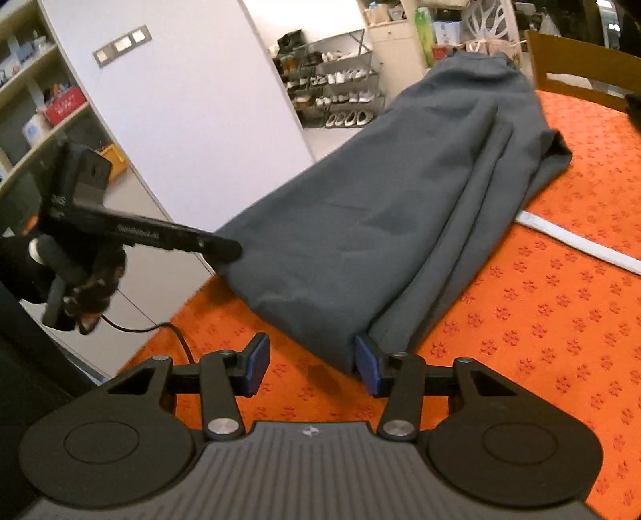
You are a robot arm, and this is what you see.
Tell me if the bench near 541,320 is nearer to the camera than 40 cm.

yes

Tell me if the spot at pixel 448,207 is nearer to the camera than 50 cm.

yes

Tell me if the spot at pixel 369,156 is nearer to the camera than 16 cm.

no

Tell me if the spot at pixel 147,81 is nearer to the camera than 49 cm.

no

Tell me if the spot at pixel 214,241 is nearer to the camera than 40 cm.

yes

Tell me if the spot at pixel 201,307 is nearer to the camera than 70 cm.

yes

